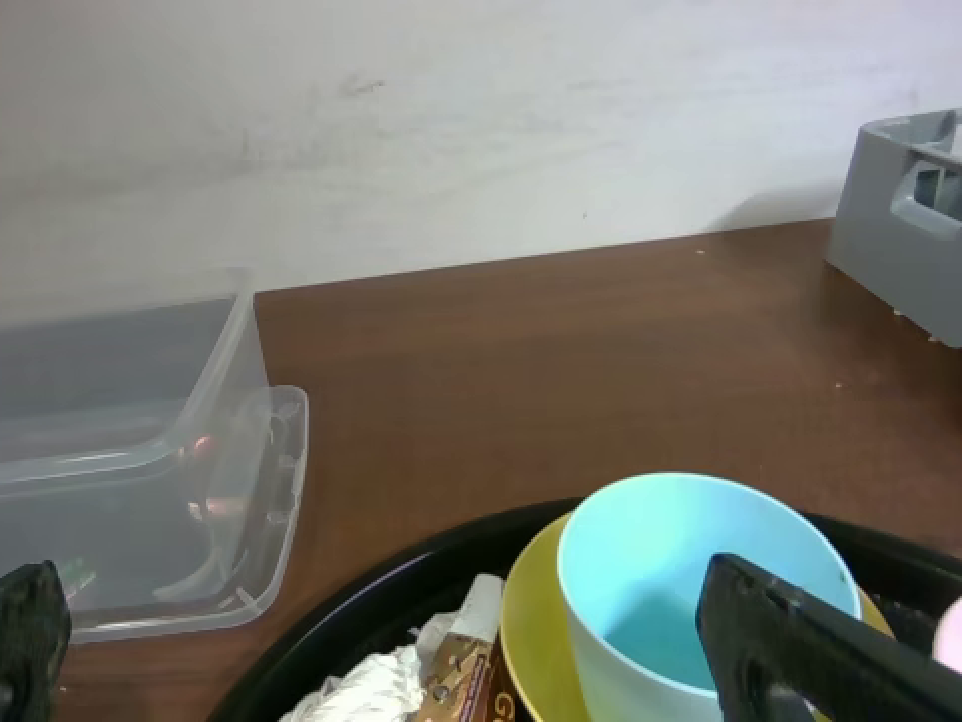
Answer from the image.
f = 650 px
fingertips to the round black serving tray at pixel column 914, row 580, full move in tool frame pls Right: 21.0 cm, down: 11.9 cm, forward: 12.2 cm.
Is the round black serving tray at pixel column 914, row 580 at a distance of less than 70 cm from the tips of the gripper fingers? Yes.
